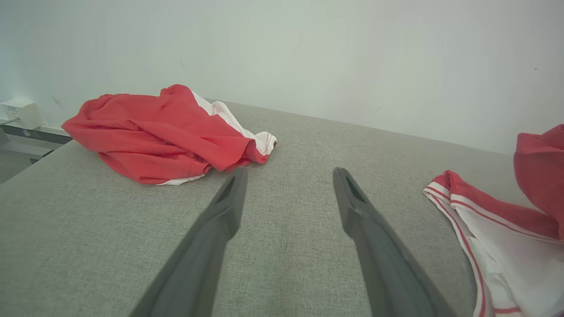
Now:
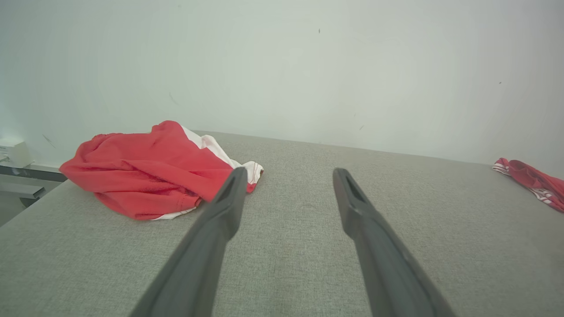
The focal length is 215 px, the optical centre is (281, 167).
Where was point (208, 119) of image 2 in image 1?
[219, 88]
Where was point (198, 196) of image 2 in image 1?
[207, 163]
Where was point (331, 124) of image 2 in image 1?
[348, 102]
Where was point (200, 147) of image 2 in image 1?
[210, 114]
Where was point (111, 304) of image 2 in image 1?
[111, 268]
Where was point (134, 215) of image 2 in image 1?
[138, 178]
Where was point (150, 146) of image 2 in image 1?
[158, 109]
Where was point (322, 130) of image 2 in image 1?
[339, 108]
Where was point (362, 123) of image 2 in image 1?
[382, 102]
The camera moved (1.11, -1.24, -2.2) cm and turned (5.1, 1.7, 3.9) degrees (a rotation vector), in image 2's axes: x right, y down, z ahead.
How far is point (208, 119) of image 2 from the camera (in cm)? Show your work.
In image 1: (219, 88)
Lens distortion: small
With the camera's turn undone = (219, 88) rotated by (-5.1, -1.7, -3.9) degrees = (209, 113)
Parallax in y = 113 - 119 = -6 px, too small to triangulate
Depth ≈ 66.1 cm
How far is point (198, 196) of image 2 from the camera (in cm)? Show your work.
In image 1: (207, 163)
Lens distortion: small
With the camera's turn undone = (207, 163) rotated by (-5.1, -1.7, -3.9) degrees = (200, 188)
Parallax in y = 188 - 196 = -8 px, too small to triangulate
Depth ≈ 25.1 cm
